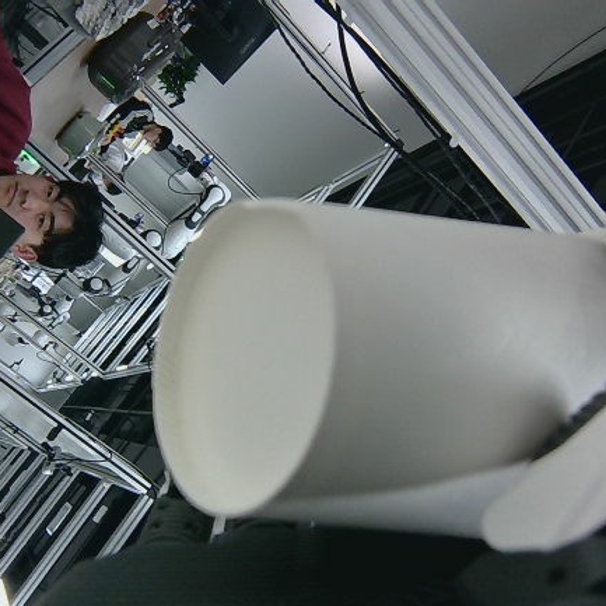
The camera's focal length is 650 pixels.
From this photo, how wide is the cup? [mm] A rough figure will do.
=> 54
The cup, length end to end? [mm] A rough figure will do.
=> 80
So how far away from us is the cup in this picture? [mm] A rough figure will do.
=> 95
